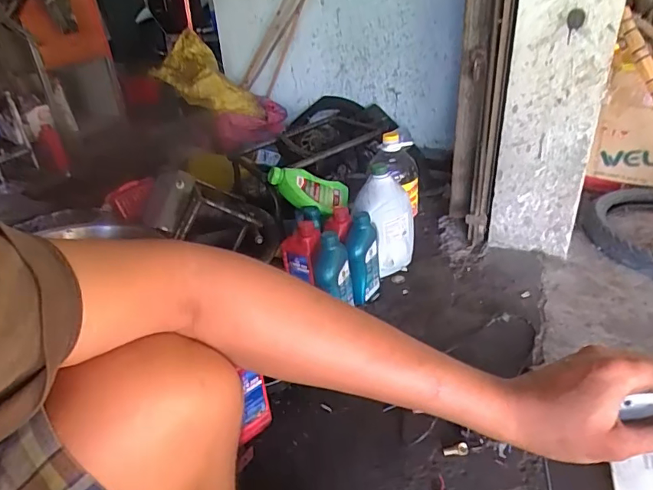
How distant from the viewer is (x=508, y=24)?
1.125 meters

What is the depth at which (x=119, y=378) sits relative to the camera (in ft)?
0.912

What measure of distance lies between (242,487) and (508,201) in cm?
98.4

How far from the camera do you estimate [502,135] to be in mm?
1226

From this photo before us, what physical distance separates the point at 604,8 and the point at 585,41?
71mm

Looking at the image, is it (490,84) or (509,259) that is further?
(509,259)

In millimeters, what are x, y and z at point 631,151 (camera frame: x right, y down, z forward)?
(1012, -308, 1545)

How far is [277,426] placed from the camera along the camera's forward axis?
3.001 ft

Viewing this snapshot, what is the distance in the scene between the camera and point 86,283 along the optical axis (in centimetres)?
28.2

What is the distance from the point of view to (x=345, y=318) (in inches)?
14.83

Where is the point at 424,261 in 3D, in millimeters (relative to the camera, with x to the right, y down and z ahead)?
(285, 48, 1362)

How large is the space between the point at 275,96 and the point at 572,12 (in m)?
1.276

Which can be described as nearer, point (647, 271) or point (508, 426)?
point (508, 426)

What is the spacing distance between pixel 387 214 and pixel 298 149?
0.544 metres

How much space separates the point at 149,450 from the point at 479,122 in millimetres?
1213

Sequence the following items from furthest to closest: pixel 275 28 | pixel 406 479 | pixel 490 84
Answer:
1. pixel 275 28
2. pixel 490 84
3. pixel 406 479

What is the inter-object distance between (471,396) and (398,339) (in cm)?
7.1

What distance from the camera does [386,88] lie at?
1.899 m

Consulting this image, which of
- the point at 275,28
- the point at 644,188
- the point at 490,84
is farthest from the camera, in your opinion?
the point at 275,28

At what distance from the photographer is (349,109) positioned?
1.951 m

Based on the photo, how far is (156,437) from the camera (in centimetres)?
28.0

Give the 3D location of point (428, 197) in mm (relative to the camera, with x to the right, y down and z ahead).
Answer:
(367, -173, 1685)

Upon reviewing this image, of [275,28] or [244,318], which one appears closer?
[244,318]
